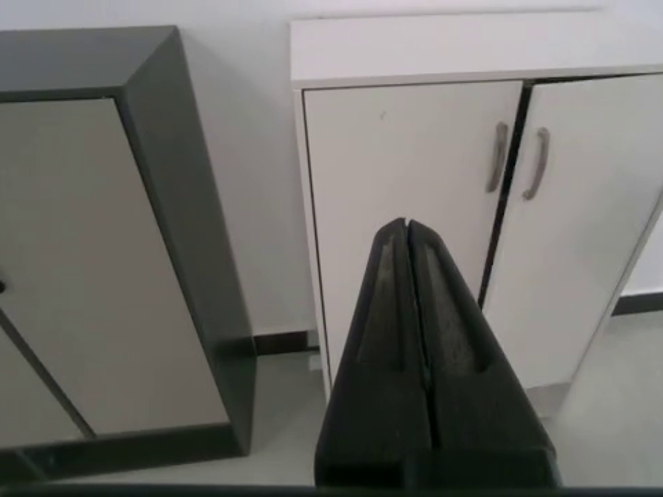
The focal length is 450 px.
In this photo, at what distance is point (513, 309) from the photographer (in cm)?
63.3

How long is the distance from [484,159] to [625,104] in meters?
0.155

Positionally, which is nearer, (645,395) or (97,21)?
(97,21)

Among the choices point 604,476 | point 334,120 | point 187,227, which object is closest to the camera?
point 334,120

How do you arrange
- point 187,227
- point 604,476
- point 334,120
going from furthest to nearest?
point 604,476, point 187,227, point 334,120

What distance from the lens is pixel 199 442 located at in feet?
2.559

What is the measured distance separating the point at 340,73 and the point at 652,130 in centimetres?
34.9

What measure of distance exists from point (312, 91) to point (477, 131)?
6.71 inches

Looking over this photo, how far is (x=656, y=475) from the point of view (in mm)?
736

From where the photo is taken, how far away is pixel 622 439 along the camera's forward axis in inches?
30.86

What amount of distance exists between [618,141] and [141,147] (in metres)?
0.496

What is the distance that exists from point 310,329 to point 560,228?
0.567m

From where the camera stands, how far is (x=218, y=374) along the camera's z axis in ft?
2.194

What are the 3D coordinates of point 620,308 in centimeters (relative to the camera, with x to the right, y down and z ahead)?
(65.6, 13.6, 96.2)

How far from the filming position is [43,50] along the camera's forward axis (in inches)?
20.18

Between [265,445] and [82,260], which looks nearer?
[82,260]

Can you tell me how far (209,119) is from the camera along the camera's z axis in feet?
2.218

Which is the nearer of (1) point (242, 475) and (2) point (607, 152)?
(2) point (607, 152)

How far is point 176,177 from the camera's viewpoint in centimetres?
53.8

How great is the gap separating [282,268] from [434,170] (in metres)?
0.448

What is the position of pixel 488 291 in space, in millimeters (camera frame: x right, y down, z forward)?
(217, 60, 606)

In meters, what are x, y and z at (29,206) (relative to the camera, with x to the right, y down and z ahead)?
(-0.299, -0.042, 0.474)

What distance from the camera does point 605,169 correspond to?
49.1 cm
